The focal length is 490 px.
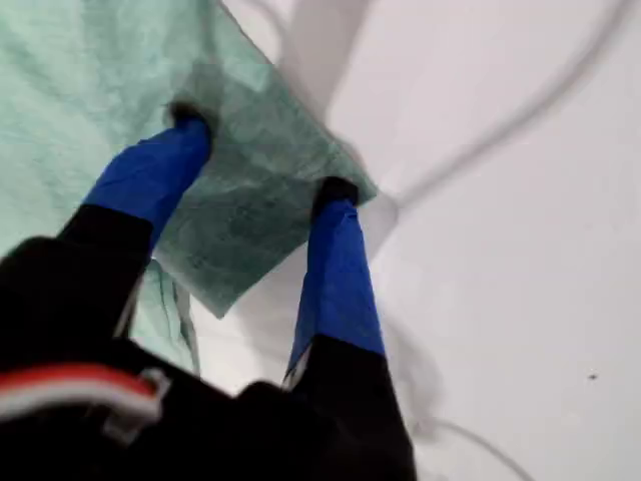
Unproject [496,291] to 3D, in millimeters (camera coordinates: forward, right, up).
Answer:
(197, 71, -20)

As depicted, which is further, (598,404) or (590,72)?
(598,404)

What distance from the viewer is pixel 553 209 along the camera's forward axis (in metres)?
0.173

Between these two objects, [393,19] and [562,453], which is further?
[562,453]

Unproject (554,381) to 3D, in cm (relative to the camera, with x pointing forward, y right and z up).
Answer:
(20.9, 10.0, -5.9)

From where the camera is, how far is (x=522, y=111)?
0.160 m

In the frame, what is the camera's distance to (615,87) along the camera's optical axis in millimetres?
149

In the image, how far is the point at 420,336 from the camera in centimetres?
22.1

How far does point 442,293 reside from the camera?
205 mm

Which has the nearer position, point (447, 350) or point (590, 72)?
point (590, 72)

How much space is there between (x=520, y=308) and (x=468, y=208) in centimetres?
4.9

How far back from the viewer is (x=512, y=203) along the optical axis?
177mm

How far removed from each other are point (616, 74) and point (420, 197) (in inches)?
2.82

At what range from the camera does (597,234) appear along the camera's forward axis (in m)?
0.173

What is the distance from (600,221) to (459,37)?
0.079 metres

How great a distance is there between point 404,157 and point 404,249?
4.0 centimetres

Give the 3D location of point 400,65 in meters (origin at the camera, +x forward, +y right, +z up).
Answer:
(0.165, 0.028, 0.058)

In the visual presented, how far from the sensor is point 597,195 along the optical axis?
0.545 feet

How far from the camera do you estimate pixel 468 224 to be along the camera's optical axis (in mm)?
187

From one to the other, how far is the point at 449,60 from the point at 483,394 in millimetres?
147

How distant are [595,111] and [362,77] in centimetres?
7.4
